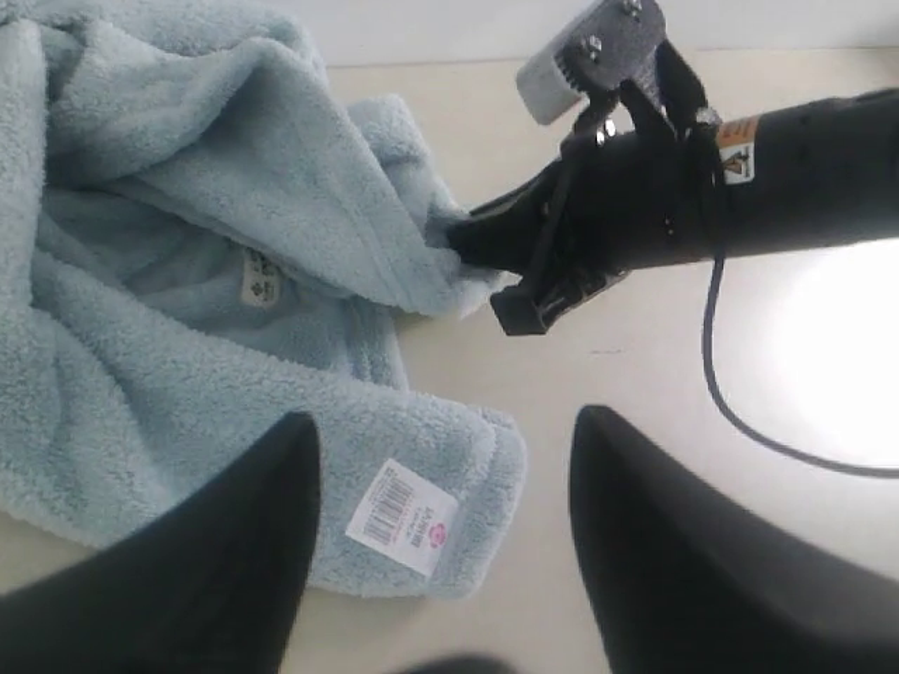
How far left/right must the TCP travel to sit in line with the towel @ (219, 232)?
Left: 9.5 centimetres.
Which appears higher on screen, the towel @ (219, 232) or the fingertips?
The towel @ (219, 232).
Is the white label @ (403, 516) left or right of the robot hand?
Left.
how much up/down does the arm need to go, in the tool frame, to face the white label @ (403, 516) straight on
Down: 9.1 centimetres.
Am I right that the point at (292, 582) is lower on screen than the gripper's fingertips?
Yes.
